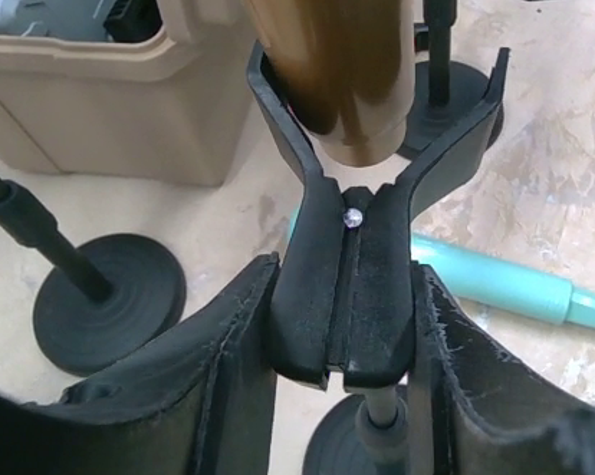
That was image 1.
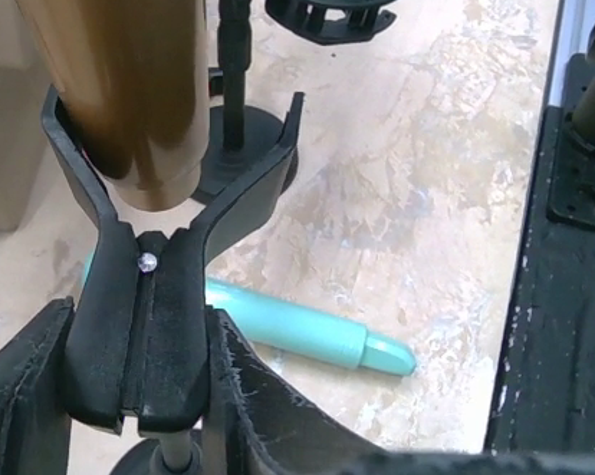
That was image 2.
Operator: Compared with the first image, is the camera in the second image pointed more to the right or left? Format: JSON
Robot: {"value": "right"}
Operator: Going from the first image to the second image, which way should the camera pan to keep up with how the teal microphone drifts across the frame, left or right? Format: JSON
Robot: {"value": "left"}
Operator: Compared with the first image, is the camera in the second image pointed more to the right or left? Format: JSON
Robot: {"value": "right"}
